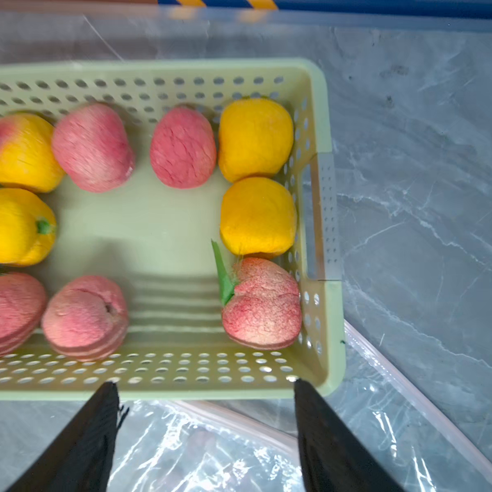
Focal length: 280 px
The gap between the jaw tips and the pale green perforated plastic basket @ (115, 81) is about 21.3 cm.
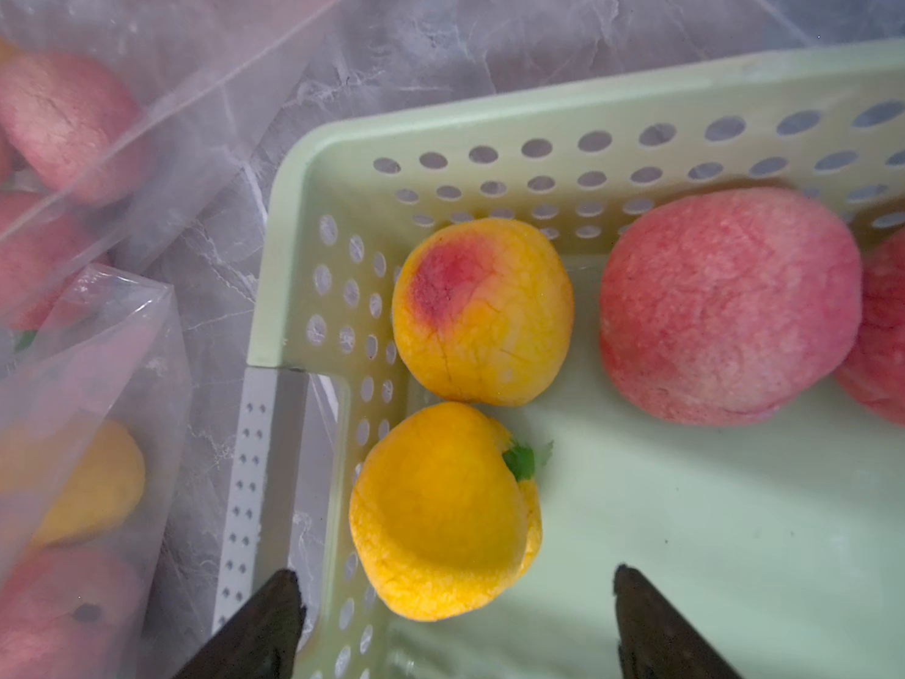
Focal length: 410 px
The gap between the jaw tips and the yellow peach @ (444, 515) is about 2.4 cm.
